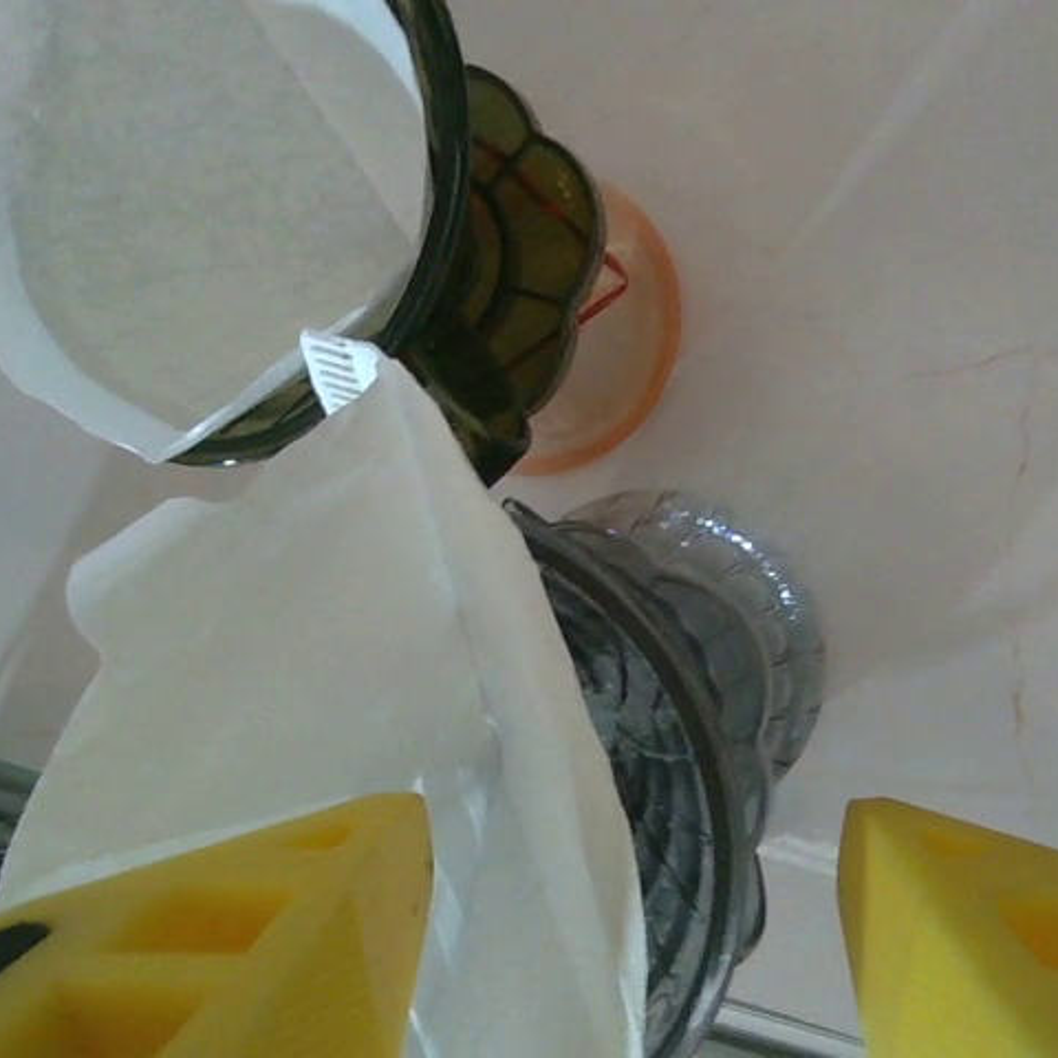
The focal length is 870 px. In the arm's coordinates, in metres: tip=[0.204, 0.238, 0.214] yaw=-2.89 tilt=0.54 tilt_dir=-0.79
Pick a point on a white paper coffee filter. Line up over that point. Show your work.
White paper coffee filter: pixel (184, 181)
Spot straight below the gripper: (773, 672)
Offset right in the picture ≈ -0.118 m
Offset up in the picture ≈ 0.107 m
Picture right, in the arm's axes = (cos(yaw), sin(yaw)) = (cos(-2.89), sin(-2.89)) = (-0.969, -0.249)
Picture up, in the arm's axes = (-sin(yaw), cos(yaw)) = (0.249, -0.969)
Move = offset right * picture right + offset up * picture up = -0.118 * (-0.969, -0.249) + 0.107 * (0.249, -0.969) = (0.141, -0.074) m
Goal = tip + move = (0.204, 0.238) + (0.141, -0.074) = (0.345, 0.164) m
Length of the move = sqrt(0.141^2 + (-0.074)^2) = 0.159 m
Lined up before the move (within 0.02 m)? 0.159 >= 0.02, so no
